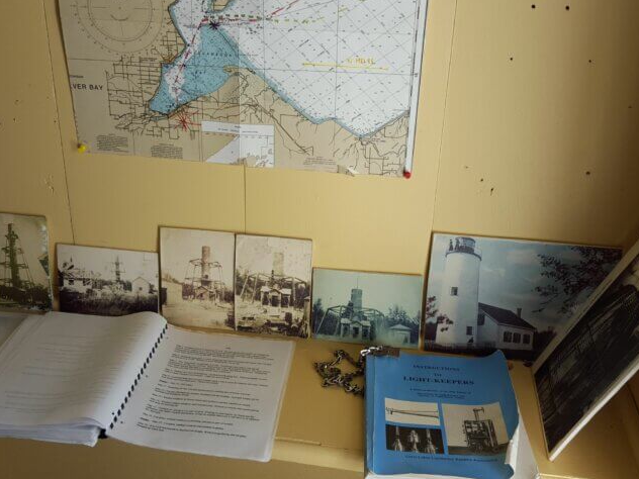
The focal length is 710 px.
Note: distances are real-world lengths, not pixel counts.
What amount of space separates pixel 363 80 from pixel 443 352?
0.51 meters

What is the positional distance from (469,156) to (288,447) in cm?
54

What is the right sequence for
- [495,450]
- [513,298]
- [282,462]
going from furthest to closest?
[282,462] → [513,298] → [495,450]

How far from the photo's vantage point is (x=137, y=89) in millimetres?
1192

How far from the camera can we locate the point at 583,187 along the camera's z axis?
117cm

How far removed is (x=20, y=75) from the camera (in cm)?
121

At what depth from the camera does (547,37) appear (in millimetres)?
1081

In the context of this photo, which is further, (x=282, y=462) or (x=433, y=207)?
(x=282, y=462)

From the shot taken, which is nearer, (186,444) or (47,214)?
(186,444)

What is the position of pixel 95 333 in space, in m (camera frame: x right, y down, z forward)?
(-0.41, 0.17, 1.29)

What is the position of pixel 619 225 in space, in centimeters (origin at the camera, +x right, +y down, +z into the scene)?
(49, -2, 119)

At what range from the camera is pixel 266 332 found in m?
1.34

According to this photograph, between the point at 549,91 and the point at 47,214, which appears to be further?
the point at 47,214

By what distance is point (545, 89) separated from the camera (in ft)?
3.65

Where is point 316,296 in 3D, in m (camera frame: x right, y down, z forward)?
(-0.01, 0.10, 1.30)

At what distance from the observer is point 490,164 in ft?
3.84

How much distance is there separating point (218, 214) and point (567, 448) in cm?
68

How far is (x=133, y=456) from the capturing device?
1.57 metres

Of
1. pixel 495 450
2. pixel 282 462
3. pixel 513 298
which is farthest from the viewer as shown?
pixel 282 462

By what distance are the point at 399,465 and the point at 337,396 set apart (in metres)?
0.19

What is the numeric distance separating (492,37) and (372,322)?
532 mm

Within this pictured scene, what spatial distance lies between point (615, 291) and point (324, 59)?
1.94ft

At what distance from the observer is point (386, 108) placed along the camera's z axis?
1150mm
